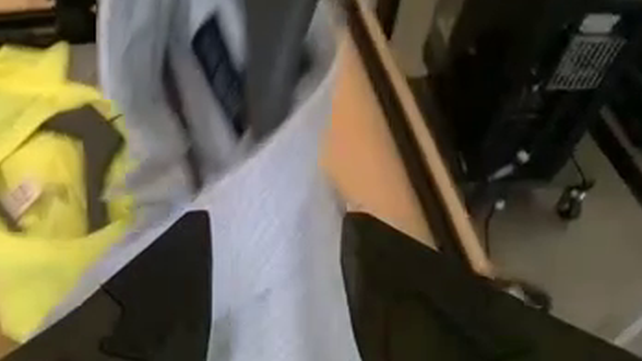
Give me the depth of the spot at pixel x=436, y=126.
1.64 m
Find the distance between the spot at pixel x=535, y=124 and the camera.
1.41 m
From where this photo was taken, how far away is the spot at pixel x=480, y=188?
1.54 m
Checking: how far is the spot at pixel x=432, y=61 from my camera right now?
1.69 m
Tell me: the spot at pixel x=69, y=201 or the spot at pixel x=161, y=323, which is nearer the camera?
the spot at pixel x=161, y=323
